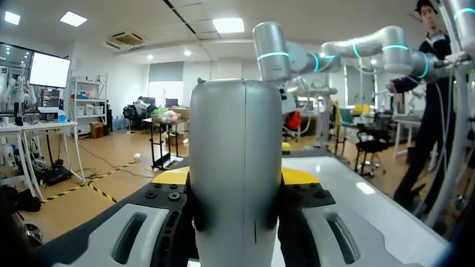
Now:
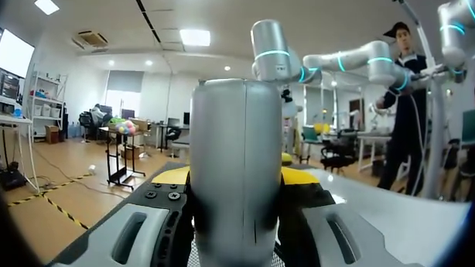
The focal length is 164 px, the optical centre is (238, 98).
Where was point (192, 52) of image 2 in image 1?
[228, 39]
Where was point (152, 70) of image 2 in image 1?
[192, 59]
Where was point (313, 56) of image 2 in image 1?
[331, 44]
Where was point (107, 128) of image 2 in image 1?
[150, 119]
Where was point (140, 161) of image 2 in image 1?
[184, 146]
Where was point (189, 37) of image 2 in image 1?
[222, 26]
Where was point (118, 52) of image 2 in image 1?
[155, 47]
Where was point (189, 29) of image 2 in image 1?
[222, 18]
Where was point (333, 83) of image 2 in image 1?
[372, 62]
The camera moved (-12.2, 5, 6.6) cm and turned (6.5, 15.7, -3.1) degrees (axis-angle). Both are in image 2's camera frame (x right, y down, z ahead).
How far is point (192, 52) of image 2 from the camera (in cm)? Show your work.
Same point in image 1: (228, 39)
Lens distortion: small
Corrected for the turn = (228, 39) rotated by (-6.5, -15.7, 3.1) degrees = (185, 55)
Disparity in x = 185 − 192 = -7 px, too small to triangulate
Depth by eye ≈ 381.7 cm
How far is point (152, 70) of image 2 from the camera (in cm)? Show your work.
Same point in image 1: (192, 59)
Lens distortion: too large to triangulate
Depth by eye ≈ 462.8 cm
